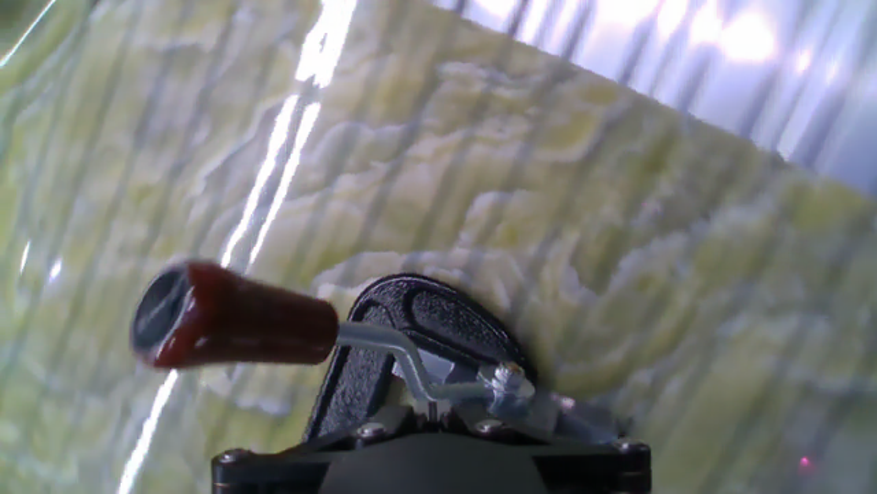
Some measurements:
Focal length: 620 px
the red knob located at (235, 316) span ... 0.08 m.
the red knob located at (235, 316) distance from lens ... 0.23 m.
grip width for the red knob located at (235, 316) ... 0.03 m.
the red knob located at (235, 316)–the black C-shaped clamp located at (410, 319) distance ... 0.21 m.
